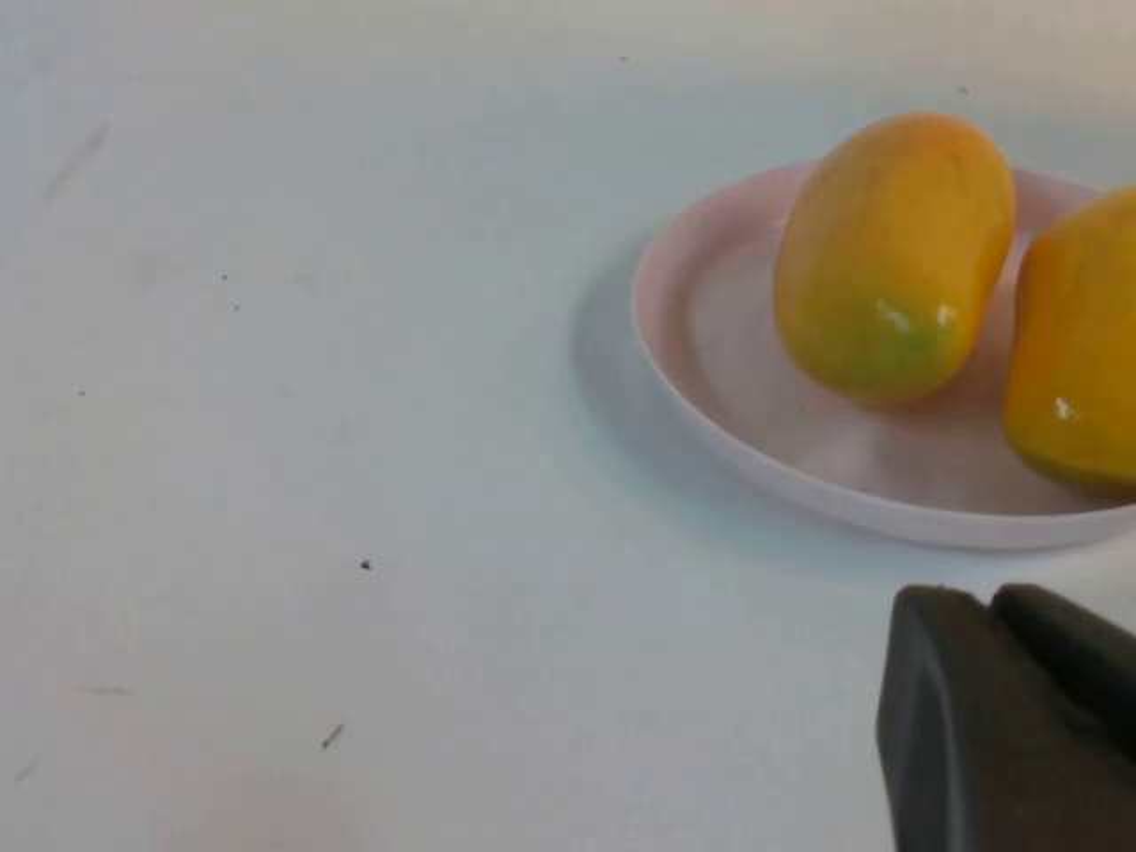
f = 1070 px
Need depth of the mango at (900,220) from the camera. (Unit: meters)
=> roughly 0.289 meters
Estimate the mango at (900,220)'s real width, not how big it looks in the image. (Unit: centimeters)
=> roughly 6.3 centimeters
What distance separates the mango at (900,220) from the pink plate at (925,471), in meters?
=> roughly 0.070 meters
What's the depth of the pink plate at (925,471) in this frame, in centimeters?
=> roughly 30.6 centimeters
